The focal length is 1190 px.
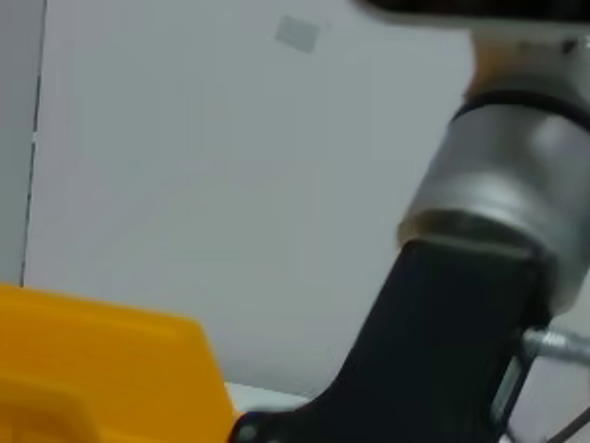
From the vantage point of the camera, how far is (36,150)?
0.922 m

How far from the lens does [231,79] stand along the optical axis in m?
0.893

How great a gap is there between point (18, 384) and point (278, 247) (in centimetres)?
48.7

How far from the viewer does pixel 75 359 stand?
0.557 metres

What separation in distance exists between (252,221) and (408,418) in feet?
1.919

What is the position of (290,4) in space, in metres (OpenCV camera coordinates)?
(-0.004, -0.157, 0.879)

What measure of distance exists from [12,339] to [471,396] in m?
0.300

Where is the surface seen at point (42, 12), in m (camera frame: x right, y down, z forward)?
(-0.192, -0.159, 0.904)

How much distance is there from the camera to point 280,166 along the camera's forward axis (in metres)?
0.895

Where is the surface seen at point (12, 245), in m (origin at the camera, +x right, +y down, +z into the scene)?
(-0.217, 0.018, 0.908)

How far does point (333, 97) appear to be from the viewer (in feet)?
2.894

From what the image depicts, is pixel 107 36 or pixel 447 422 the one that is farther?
pixel 107 36

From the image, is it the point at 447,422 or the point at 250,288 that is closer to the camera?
the point at 447,422

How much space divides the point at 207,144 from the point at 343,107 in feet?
0.344

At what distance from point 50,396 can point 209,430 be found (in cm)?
14.0

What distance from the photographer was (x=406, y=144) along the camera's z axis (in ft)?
2.880

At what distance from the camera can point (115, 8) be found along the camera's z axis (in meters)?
0.900

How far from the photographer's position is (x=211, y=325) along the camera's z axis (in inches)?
36.12

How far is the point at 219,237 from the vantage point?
0.908 meters

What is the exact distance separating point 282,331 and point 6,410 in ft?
1.606
